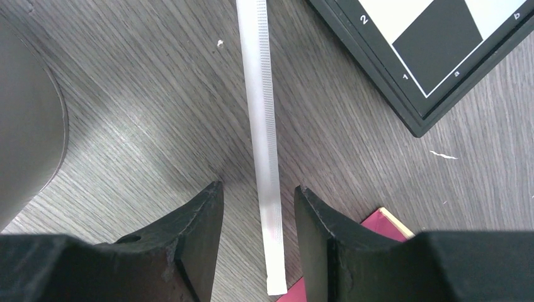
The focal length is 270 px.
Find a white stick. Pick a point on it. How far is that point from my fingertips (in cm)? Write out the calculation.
Where the fingertips would meet: pixel (258, 187), depth ≈ 14.9 cm
White stick: pixel (254, 48), depth ≈ 12.4 cm
Forward = object depth − fingertip depth = 12.4 − 14.9 = -2.5 cm
Right of the fingertips ≈ -0.1 cm
Down from the fingertips ≈ -6.6 cm
Distance = √(forward² + right² + down²) = √((-2.5)² + (-0.1)² + (-6.6)²) = 7.1 cm
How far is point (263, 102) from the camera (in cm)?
13.5
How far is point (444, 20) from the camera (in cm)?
11.9
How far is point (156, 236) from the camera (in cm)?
7.4
